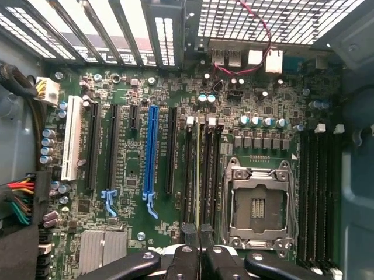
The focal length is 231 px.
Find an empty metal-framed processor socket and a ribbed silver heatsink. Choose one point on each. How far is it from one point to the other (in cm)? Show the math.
Empty metal-framed processor socket: pixel (257, 205), depth: about 24.3 cm
Ribbed silver heatsink: pixel (103, 251), depth: about 23.0 cm
Offset in the image plane: about 16.5 cm
Depth offset = 24.3 - 23.0 = 1.3 cm
Total distance = sqrt(offset in the image plane^2 + depth offset^2) = sqrt(16.5^2 + 1.3^2) = 16.6 cm
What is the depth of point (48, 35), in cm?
19.0
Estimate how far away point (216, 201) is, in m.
0.241
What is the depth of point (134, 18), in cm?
16.2
